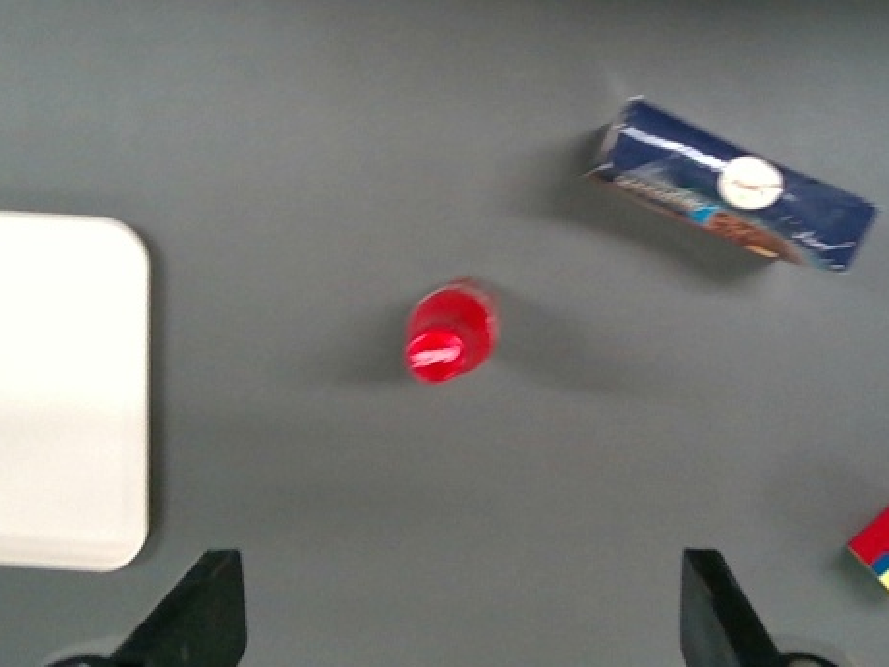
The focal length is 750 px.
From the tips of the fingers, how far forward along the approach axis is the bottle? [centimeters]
24.1 cm
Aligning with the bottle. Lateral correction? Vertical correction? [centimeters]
left: 1.8 cm, up: 1.3 cm
